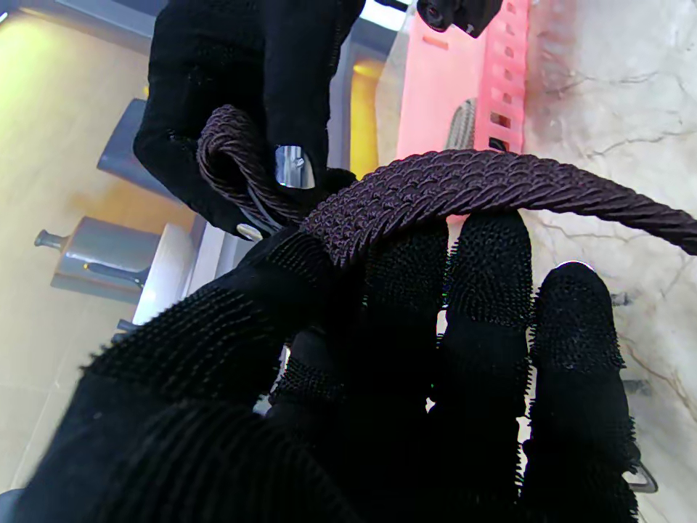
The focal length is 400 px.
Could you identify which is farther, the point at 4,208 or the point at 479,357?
the point at 4,208

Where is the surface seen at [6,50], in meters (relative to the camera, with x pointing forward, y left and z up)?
(0.579, 0.482, 0.297)

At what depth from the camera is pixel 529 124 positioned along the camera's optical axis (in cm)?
36.1

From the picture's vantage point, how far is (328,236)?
0.097 meters

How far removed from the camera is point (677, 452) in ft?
0.632

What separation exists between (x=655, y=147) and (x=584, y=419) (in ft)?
0.734

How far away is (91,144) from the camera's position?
549 millimetres

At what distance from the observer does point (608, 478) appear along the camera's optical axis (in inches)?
3.46

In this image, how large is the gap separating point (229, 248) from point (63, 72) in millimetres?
366

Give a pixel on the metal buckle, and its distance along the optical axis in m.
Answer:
(292,166), 0.134 m

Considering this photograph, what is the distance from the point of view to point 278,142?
136 millimetres

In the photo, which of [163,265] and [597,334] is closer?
[597,334]

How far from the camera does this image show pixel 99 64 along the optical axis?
2.093 ft

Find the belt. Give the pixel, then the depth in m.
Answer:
[459, 186], 0.091 m

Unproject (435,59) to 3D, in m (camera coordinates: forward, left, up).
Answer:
(0.483, -0.105, 0.243)

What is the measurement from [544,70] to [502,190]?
34.0 centimetres

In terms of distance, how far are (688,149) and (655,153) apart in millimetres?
20

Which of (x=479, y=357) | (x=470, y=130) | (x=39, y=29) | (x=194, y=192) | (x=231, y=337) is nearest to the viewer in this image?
(x=231, y=337)

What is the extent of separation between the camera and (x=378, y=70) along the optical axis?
0.914 m
